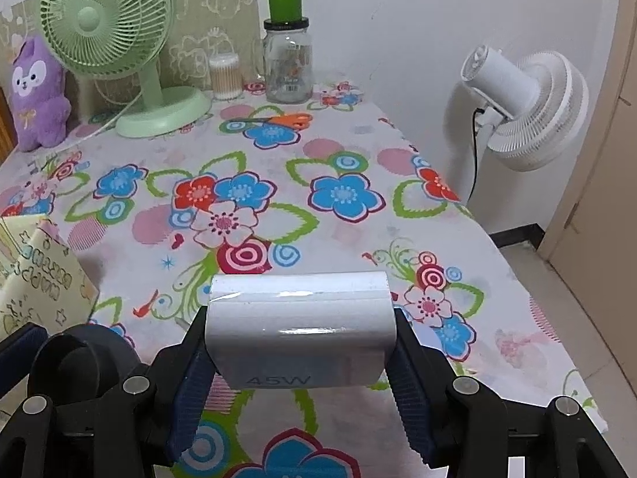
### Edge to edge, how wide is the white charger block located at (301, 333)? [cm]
5.5 cm

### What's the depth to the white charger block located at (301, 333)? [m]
0.097 m

